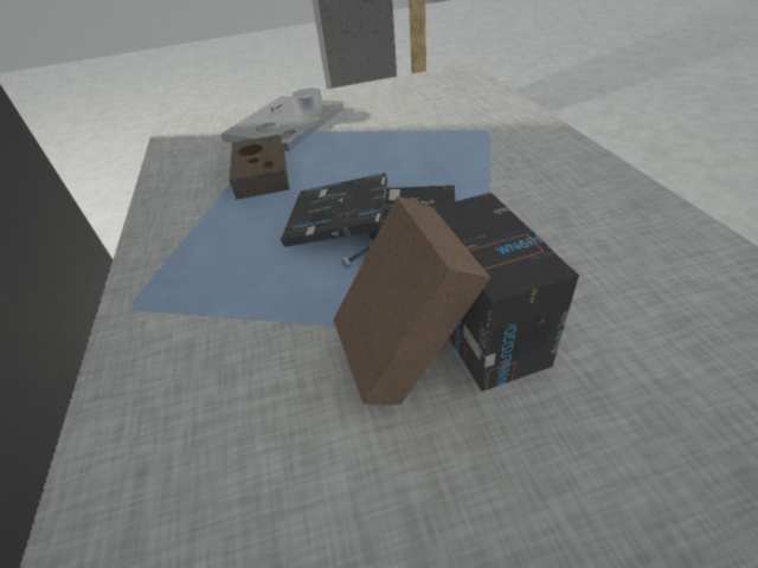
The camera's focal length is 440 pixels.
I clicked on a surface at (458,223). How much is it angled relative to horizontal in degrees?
Approx. 0 deg.
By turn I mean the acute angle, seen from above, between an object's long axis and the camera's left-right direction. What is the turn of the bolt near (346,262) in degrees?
Approx. 43 deg.
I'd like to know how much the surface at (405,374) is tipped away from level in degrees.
Approx. 90 deg.
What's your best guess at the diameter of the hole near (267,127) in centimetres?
Approx. 3.9 cm.
